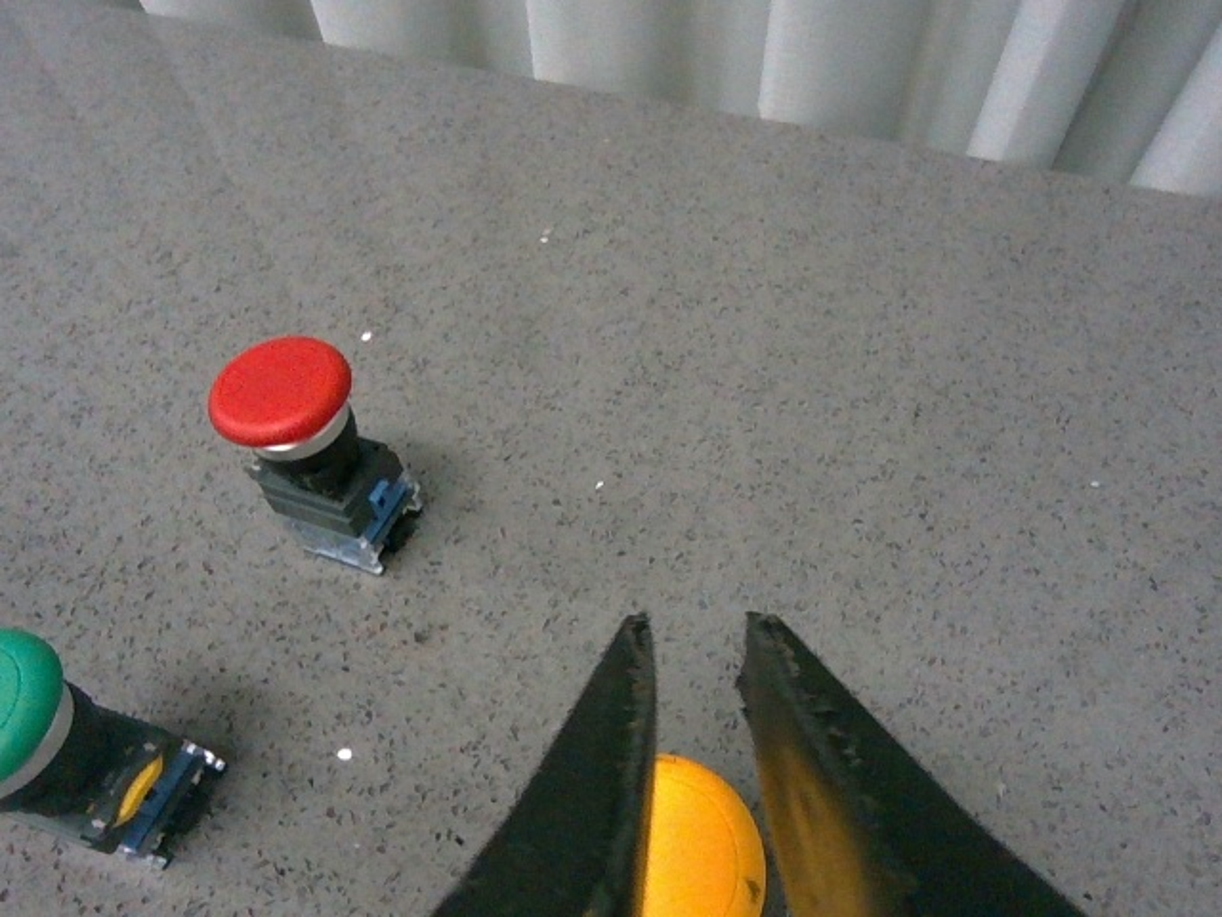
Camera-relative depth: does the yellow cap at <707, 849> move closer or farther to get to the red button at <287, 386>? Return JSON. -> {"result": "farther"}
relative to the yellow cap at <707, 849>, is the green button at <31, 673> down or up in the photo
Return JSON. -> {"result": "up"}
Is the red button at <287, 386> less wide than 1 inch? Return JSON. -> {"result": false}
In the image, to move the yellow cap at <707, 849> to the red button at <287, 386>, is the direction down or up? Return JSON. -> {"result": "up"}
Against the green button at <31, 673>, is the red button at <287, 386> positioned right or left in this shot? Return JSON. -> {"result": "right"}
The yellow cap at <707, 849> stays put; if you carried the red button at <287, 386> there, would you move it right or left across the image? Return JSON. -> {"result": "right"}
